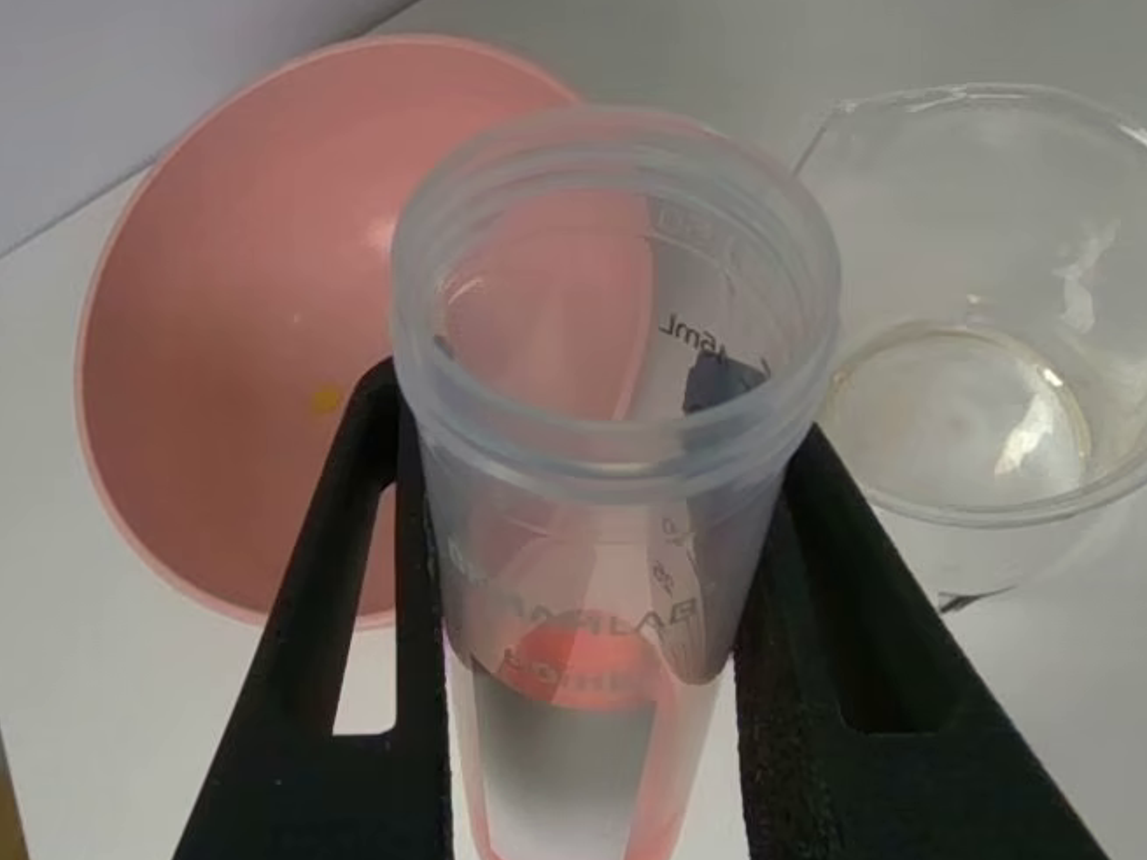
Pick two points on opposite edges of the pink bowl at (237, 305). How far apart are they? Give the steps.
True size ≈ 14.2 cm
Edges: (122, 532), (423, 36)
Size in the image = √((423 − 122)² + (532 − 36)²) = 580 px
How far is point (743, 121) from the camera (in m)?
0.33
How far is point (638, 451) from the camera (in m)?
0.09
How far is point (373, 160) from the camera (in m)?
0.32
